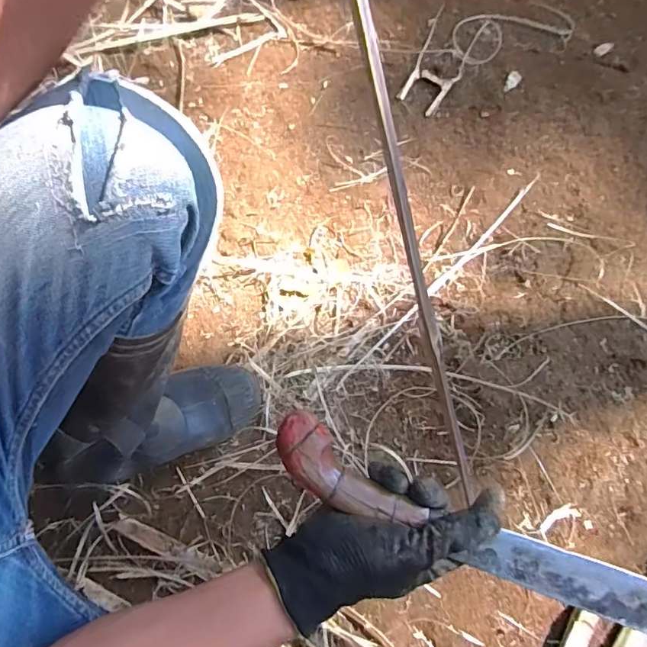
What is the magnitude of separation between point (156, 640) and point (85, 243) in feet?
0.829

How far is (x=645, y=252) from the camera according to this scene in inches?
30.44

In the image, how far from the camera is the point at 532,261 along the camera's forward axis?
0.768m

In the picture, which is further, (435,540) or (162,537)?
(162,537)

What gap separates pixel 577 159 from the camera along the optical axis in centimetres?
84.7

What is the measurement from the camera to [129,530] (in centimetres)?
54.7

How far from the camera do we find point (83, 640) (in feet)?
0.990

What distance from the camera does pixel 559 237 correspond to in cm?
78.4

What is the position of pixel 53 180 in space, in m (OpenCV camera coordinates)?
(-0.139, -0.073, 0.245)

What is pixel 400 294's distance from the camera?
72.2 centimetres

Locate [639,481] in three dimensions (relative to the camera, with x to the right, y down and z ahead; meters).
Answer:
(0.388, 0.200, 0.657)

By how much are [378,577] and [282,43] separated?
86.1 cm

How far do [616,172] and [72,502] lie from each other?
92.1cm

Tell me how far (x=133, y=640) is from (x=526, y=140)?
2.829ft

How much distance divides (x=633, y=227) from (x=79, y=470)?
0.819 metres

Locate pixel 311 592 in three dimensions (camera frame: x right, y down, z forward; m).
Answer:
(-0.009, 0.186, 0.332)

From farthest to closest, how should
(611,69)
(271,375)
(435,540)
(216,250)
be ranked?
(611,69), (216,250), (271,375), (435,540)

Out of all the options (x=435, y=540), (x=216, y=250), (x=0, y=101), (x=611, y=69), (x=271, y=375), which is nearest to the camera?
(x=0, y=101)

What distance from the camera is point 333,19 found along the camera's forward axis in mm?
925

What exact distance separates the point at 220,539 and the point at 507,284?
52.9cm

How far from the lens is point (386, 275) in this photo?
73.6 centimetres

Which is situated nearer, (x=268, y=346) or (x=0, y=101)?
(x=0, y=101)

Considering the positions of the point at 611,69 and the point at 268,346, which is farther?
the point at 611,69
